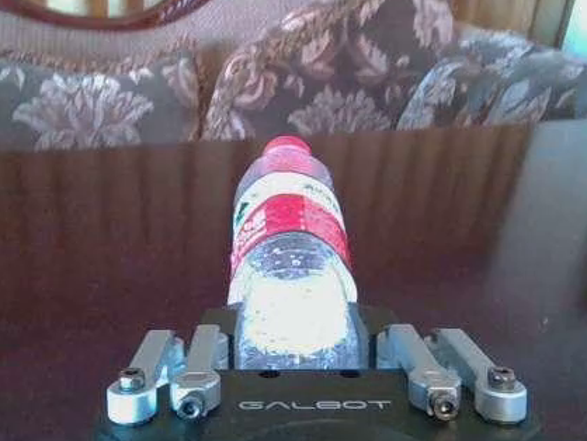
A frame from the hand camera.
Q: Can you measure pixel (x=228, y=18) to pixel (x=70, y=186)? Give it in cm. Round it. Just the number.
A: 128
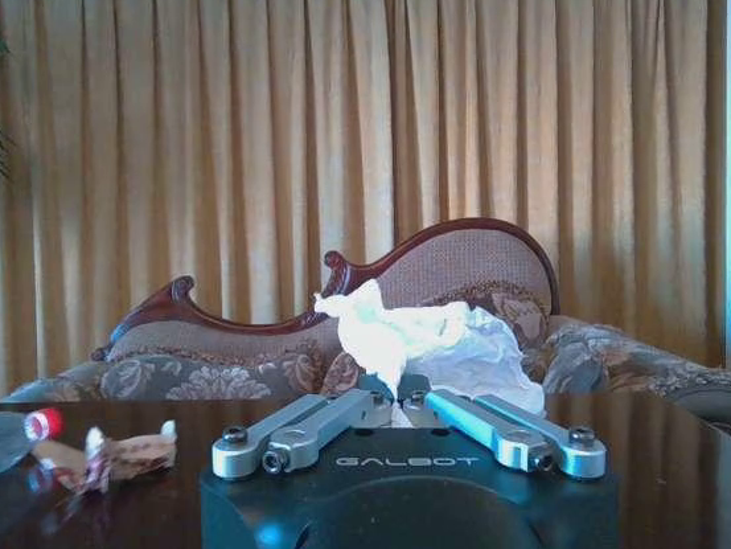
Q: Can you measure pixel (x=551, y=114) to pixel (x=198, y=315)? Give it in cm. Round it. Just the number.
A: 180
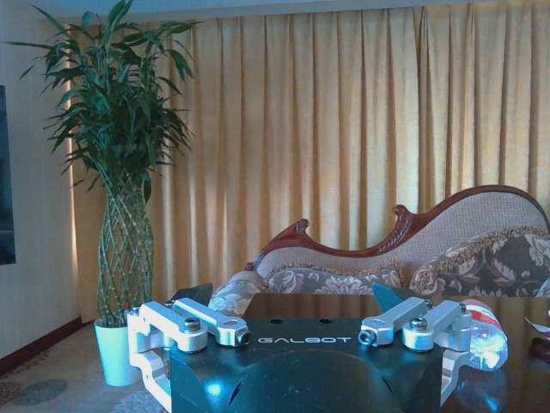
Q: Can you measure pixel (x=20, y=122) to pixel (x=177, y=197)? Give it in cm. Round it. Just the number.
A: 110
